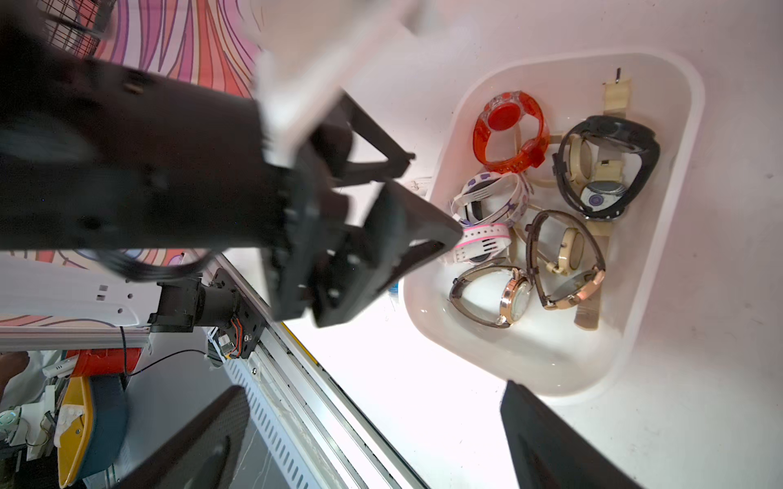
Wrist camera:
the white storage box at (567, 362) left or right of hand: Right.
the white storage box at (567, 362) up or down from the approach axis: Down.
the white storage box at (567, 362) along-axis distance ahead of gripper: 9.7 cm.
